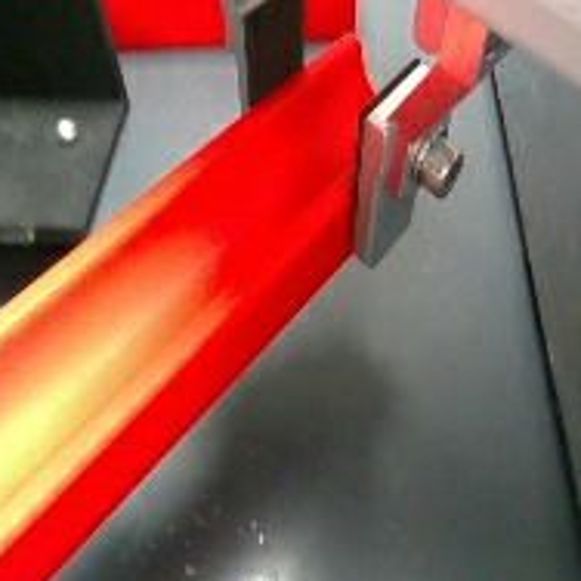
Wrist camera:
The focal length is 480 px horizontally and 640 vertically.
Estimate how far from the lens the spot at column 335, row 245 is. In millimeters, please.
154 mm

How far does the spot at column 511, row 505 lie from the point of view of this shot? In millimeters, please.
169 mm

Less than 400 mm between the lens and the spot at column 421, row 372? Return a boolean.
True

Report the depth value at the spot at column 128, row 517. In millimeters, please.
174 mm

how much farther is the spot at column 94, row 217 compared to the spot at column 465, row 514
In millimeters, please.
69 mm

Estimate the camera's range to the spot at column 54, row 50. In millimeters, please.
251 mm

